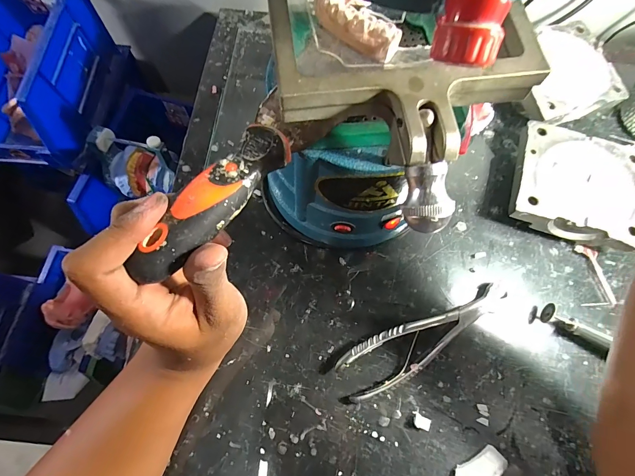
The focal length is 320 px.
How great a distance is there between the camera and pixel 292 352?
316 mm

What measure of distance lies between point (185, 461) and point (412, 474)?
20.0 cm

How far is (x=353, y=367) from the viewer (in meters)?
0.313

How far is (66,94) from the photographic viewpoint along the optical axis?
1.324 ft

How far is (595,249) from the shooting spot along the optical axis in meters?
0.349

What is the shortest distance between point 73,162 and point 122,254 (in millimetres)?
357

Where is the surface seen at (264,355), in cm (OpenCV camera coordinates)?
(-5.1, 11.5, 31.5)

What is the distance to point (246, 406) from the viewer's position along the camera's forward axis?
300 mm

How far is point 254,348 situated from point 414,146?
0.249m

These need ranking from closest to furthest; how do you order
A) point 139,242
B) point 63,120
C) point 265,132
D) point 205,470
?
point 139,242, point 265,132, point 205,470, point 63,120

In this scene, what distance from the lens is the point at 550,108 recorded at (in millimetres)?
359

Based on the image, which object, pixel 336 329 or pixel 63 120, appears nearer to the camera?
pixel 336 329

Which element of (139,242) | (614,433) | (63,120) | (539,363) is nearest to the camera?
(139,242)

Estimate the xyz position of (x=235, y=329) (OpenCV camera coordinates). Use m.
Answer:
(-0.056, 0.063, 0.220)

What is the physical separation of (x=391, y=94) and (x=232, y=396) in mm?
285

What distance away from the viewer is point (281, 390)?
0.306m

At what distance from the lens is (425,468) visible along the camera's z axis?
0.287m

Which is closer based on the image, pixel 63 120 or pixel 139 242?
pixel 139 242

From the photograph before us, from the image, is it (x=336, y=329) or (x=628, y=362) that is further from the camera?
(x=336, y=329)

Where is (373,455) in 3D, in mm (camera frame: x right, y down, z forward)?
(50, 194, 290)

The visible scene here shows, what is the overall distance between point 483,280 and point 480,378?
9.8cm

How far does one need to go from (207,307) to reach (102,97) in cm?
44.8

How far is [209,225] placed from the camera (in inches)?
6.96
